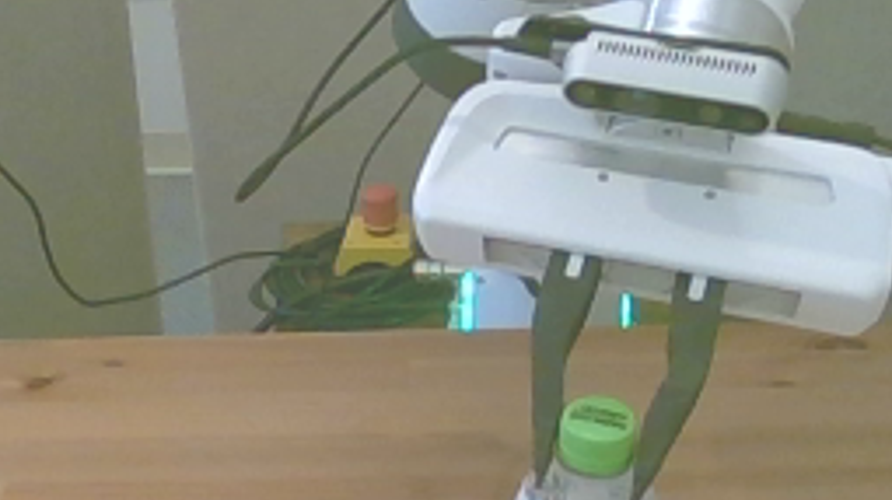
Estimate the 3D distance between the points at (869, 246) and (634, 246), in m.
0.09
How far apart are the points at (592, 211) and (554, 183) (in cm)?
2.2
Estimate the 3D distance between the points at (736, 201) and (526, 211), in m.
0.09
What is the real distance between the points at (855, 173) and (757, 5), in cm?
8.7
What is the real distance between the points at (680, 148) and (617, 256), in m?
0.06
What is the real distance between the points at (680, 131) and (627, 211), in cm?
4.2
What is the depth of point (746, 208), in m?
0.57
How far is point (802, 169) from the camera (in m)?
0.57
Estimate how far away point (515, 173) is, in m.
0.59
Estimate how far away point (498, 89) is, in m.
0.60
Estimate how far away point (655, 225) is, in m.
0.57
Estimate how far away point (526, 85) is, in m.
0.60
